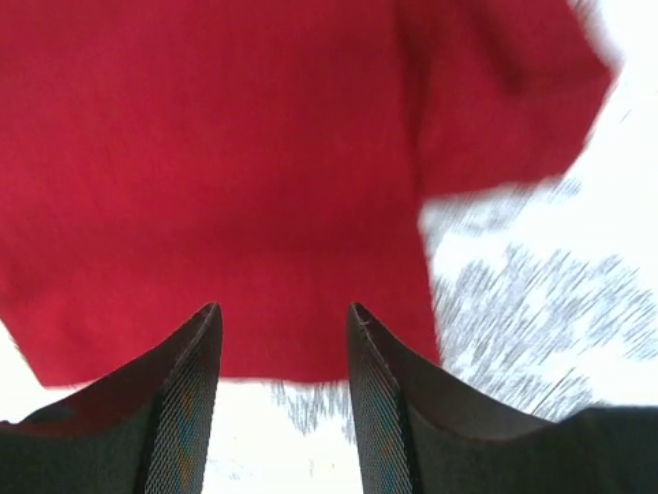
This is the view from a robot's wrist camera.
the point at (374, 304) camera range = 21 centimetres
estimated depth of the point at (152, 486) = 7 centimetres
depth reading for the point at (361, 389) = 12 centimetres
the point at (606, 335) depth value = 20 centimetres
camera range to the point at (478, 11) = 17 centimetres
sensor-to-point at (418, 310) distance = 21 centimetres
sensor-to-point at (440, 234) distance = 20 centimetres
